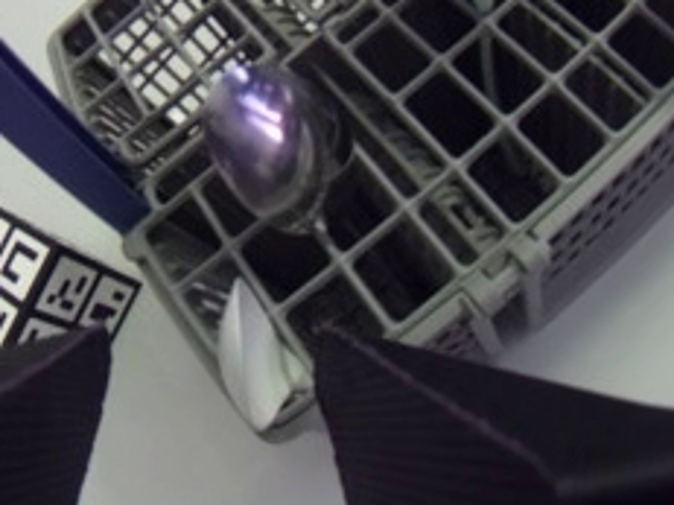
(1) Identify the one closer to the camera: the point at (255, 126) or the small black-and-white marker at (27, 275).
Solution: The point at (255, 126).
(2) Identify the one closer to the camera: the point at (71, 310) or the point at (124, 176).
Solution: The point at (124, 176).
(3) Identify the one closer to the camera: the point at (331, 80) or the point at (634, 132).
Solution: The point at (634, 132).
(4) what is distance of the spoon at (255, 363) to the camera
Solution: 5.3 inches.
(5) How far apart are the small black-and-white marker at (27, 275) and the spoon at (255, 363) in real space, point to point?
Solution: 5.8 inches.
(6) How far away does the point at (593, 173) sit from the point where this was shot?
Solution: 5.1 inches.
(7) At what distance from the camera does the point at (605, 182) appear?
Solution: 5.1 inches.
